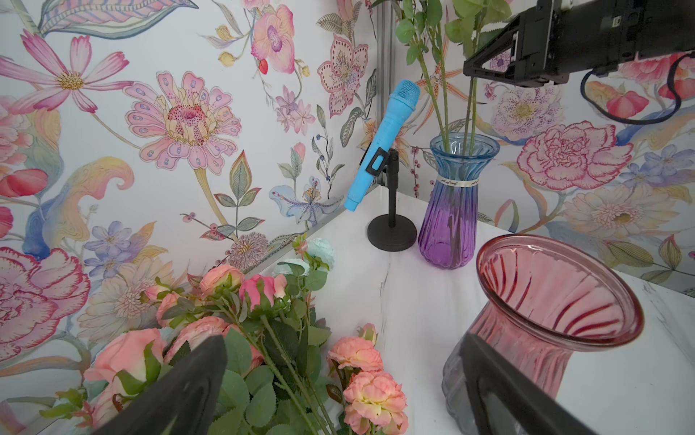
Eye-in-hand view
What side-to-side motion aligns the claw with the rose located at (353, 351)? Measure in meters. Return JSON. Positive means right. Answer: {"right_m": 0.011}
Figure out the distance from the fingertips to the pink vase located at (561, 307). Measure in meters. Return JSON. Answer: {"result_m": 0.214}
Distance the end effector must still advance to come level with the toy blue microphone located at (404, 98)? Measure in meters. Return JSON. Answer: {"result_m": 0.371}
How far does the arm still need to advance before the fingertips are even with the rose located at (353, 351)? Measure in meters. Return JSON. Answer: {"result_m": 0.133}
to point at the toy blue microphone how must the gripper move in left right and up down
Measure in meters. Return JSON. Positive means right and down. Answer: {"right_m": 0.098, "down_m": -0.063}
